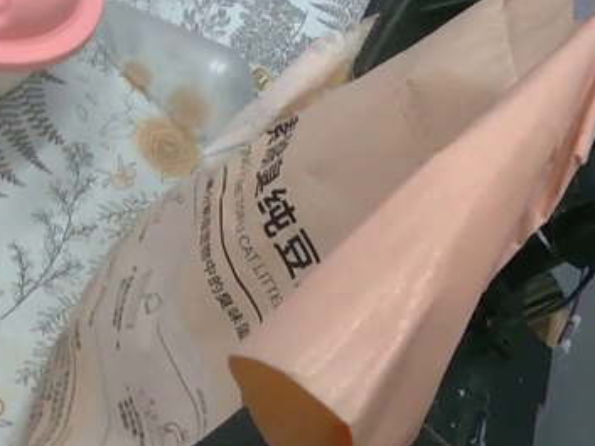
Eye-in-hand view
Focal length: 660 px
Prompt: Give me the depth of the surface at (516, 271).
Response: 57.1 centimetres.

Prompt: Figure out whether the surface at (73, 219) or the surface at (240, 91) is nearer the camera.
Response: The surface at (73, 219).

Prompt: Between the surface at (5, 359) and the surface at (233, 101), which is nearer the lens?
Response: The surface at (5, 359).

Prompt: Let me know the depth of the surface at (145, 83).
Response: 45.6 centimetres.

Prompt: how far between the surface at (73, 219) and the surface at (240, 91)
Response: 17.3 centimetres.

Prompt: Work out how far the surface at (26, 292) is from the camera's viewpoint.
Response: 34.4 centimetres.

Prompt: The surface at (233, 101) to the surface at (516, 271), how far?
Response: 28.3 centimetres.

